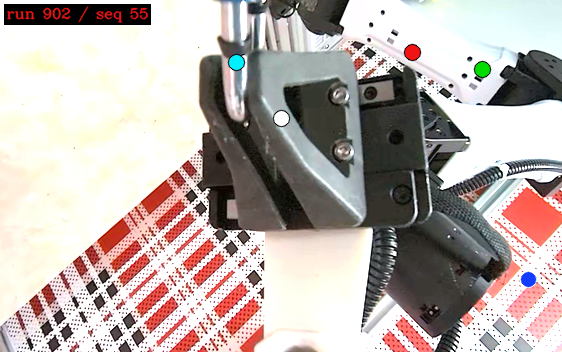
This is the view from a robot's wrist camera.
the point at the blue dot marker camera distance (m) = 0.690
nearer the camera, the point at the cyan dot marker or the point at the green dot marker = point at the cyan dot marker
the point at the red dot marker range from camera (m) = 0.484
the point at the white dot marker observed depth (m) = 0.116
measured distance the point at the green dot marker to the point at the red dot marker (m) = 0.075
